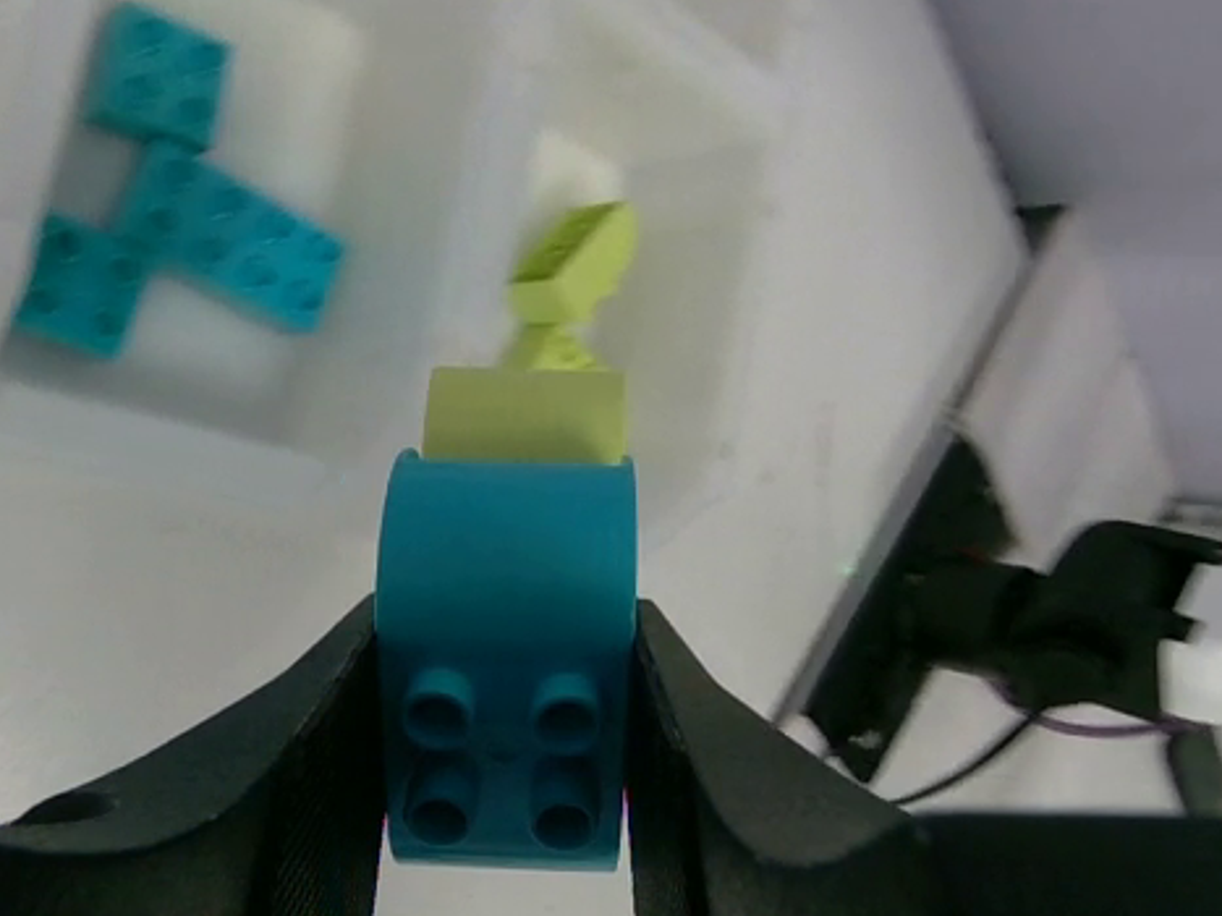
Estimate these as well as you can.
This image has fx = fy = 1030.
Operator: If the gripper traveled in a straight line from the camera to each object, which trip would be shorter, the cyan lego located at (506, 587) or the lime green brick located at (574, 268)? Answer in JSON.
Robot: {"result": "the cyan lego"}
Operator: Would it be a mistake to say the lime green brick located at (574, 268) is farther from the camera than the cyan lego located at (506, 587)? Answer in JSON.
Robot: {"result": "no"}
